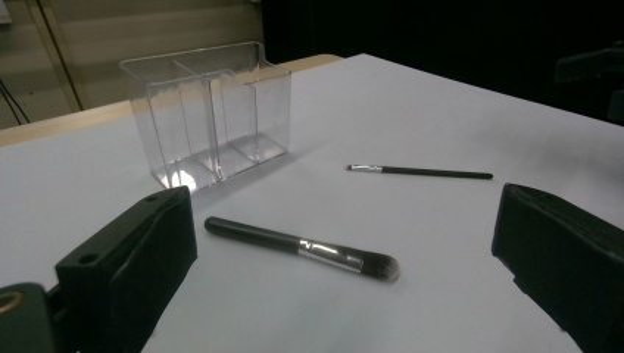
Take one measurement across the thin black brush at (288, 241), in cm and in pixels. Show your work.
Real span ≈ 14.1 cm
Endpoints: (207, 219), (397, 271)
Span in the image = √((397 − 207)² + (271 − 219)²) = 197 px
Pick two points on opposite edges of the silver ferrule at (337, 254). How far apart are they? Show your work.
Real span ≈ 4.6 cm
Endpoints: (299, 244), (362, 262)
Span in the image = √((362 − 299)² + (262 − 244)²) = 66 px
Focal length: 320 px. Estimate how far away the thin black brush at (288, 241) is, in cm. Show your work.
Distance = focal length × real span / span in the image = 320 × 14.1 / 197 = 22.9 cm
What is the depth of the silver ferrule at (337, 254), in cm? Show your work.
Distance = focal length × real span / span in the image = 320 × 4.6 / 66 = 22.3 cm
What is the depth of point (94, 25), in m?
1.197
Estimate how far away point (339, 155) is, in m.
0.344
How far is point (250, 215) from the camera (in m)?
0.260
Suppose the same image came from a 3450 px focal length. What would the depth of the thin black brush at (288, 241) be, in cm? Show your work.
Distance = focal length × real span / span in the image = 3450 × 14.1 / 197 = 246.9 cm
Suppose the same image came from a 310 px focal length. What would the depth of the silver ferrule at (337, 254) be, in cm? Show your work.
Distance = focal length × real span / span in the image = 310 × 4.6 / 66 = 21.6 cm
